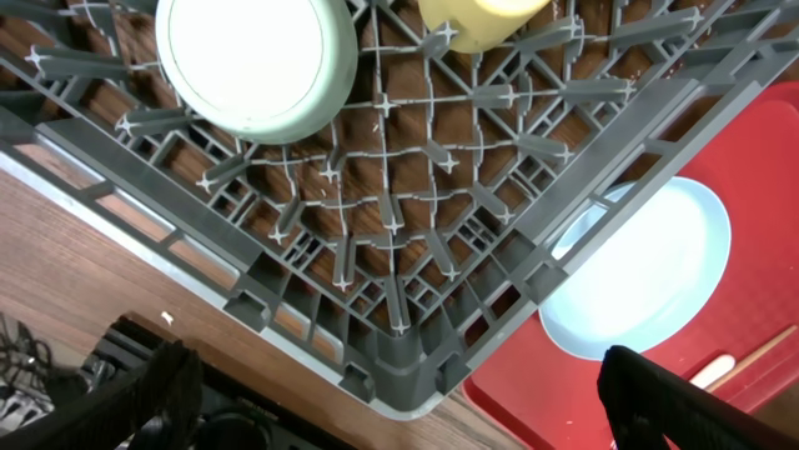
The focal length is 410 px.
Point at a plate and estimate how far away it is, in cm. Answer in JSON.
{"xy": [637, 275], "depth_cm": 38.6}
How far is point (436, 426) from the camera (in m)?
0.424
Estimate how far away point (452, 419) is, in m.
0.422
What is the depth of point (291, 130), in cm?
24.5
